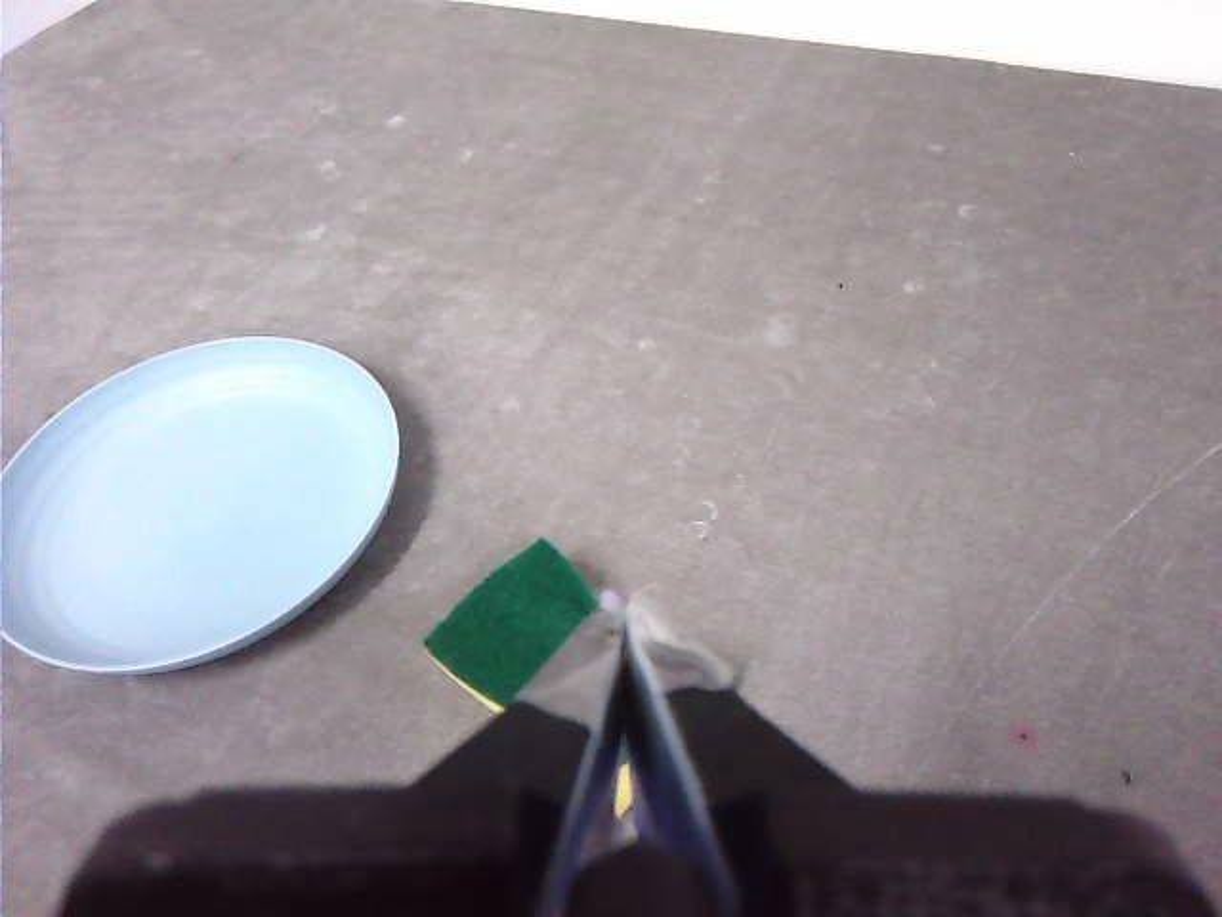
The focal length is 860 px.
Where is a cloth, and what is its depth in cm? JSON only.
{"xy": [508, 625], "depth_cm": 34.7}
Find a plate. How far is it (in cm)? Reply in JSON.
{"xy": [191, 499], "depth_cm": 44.2}
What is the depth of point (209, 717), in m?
0.37
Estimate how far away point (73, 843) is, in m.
0.34
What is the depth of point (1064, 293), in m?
0.50
